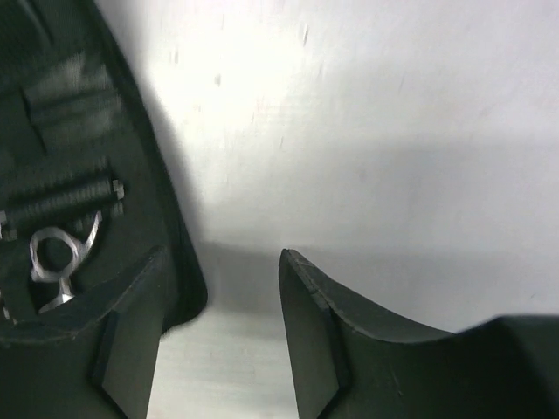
With respect to the fingers, the silver scissors @ x=41, y=275 is located on the left.
The distance between the lens and the silver scissors @ x=41, y=275 is 6.8 in.
